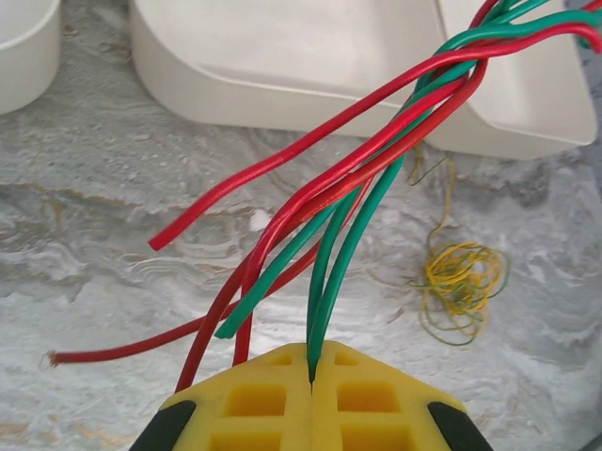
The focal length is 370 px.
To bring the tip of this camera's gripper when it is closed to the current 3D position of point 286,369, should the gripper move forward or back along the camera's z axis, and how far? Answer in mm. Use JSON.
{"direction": "back", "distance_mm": 17}

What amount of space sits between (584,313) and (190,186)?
520 mm

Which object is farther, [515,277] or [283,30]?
[515,277]

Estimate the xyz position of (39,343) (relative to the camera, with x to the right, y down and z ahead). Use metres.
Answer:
(-0.149, 0.066, 0.204)

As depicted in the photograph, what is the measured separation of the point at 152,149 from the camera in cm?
25.8

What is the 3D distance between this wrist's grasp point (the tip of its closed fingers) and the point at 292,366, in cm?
1.8

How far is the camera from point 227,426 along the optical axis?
58 mm

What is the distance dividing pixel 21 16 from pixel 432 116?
0.901ft

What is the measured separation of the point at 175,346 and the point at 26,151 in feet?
0.49

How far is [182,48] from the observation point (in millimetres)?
281

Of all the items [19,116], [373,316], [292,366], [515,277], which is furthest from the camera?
[515,277]

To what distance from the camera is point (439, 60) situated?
0.09 metres

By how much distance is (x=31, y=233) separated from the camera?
21.3 centimetres

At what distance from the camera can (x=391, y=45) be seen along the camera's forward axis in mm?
371

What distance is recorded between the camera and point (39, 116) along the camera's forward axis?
0.750ft

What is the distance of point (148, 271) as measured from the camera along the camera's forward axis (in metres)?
0.24

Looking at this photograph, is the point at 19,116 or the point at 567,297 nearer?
the point at 19,116

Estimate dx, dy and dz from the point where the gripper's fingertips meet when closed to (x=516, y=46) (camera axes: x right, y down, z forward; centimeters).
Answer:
(5.5, -8.3, 0.5)

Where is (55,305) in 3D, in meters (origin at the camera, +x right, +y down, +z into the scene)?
(-0.145, 0.046, 0.211)

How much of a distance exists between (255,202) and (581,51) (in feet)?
2.29

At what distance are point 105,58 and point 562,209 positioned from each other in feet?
1.87

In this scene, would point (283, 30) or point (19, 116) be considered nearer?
point (19, 116)

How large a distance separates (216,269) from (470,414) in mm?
278

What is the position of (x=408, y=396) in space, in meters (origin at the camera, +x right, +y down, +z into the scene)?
(0.018, 0.030, 0.065)

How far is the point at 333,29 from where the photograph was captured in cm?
36.5

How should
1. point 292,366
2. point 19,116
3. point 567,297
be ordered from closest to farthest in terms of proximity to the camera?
point 292,366
point 19,116
point 567,297

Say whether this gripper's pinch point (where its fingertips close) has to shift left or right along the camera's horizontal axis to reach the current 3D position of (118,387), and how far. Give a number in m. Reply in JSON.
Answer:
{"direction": "left", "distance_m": 0.113}
